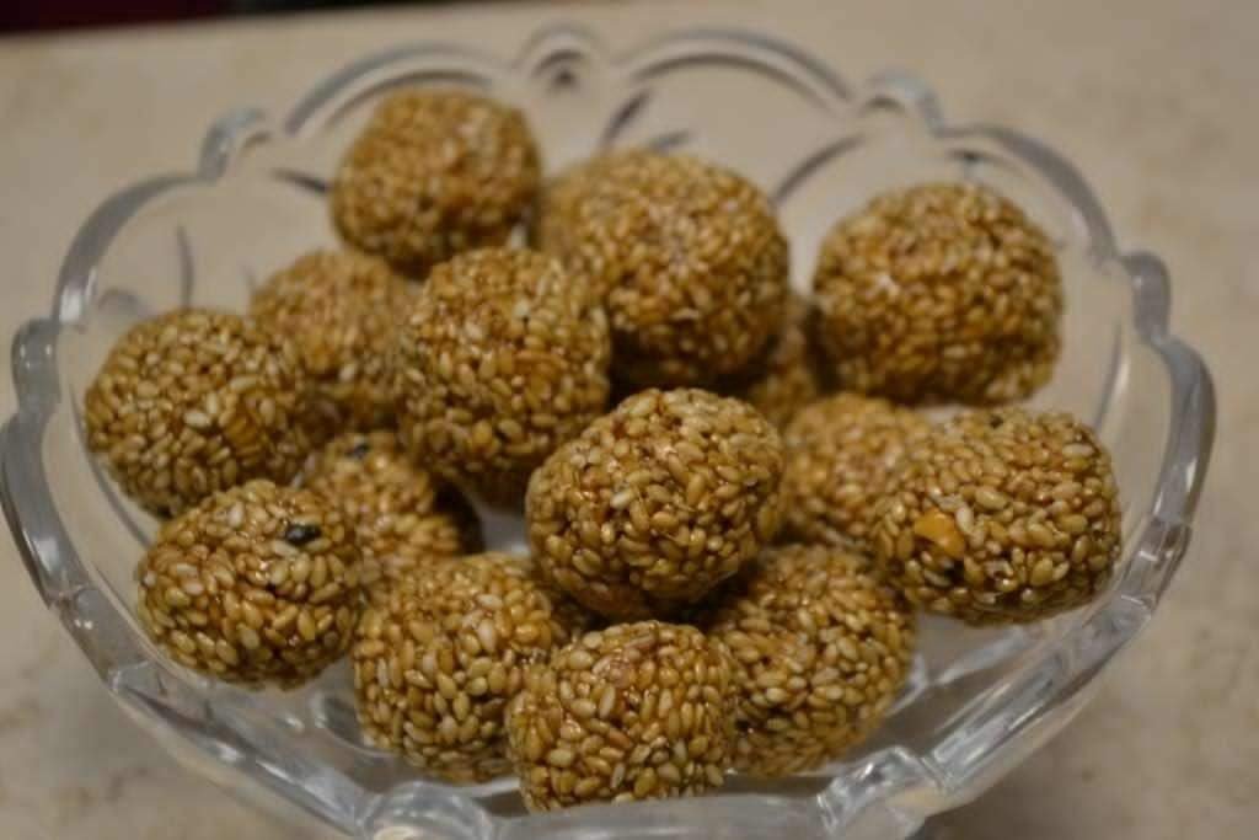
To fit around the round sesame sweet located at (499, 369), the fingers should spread 28 mm.
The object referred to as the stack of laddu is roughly 133 mm long.
